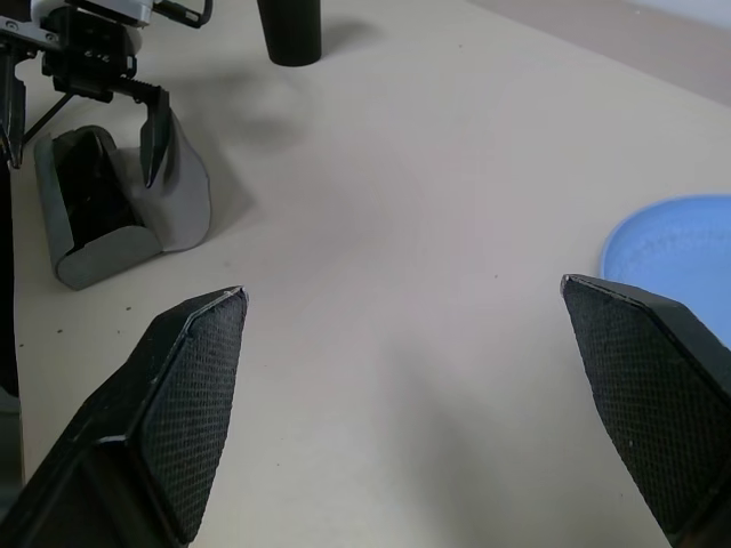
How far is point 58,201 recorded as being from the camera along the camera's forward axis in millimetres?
296

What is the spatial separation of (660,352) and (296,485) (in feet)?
0.538

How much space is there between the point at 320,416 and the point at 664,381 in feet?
0.549

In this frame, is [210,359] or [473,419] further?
[473,419]

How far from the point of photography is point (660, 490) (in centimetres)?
6.8

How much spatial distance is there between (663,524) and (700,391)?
23 mm

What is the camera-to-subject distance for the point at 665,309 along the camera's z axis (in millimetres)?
74

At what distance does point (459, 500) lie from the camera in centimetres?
18.3

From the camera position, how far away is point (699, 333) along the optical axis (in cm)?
6.8

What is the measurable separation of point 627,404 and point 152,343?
8.0 centimetres

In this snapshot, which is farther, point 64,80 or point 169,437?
point 64,80

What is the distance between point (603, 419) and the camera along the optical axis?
0.280ft

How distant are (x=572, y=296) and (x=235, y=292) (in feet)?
0.243

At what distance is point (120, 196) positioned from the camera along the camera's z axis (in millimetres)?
308

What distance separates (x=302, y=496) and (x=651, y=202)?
11.65 inches

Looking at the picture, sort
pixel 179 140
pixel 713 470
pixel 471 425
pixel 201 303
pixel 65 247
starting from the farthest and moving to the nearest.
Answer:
pixel 179 140 > pixel 65 247 > pixel 471 425 > pixel 201 303 > pixel 713 470

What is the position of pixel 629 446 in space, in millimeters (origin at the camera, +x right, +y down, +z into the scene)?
(46, 30, 76)

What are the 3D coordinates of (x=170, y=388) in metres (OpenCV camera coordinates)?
(-0.027, 0.016, 0.064)

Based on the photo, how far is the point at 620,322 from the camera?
0.080 metres

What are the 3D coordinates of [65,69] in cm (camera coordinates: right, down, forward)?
(-18.8, -13.1, 28.3)

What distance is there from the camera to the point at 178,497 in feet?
0.211

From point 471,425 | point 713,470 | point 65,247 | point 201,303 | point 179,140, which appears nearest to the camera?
point 713,470
